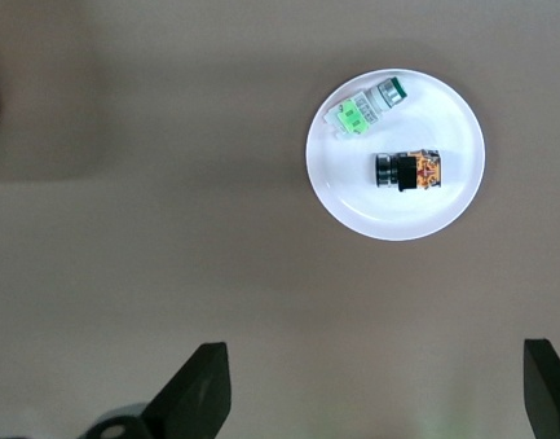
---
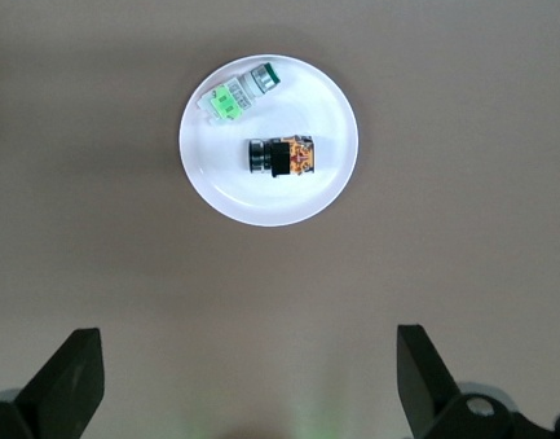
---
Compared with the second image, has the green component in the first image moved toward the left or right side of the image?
right
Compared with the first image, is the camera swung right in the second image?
yes
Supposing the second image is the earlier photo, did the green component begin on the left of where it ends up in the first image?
yes
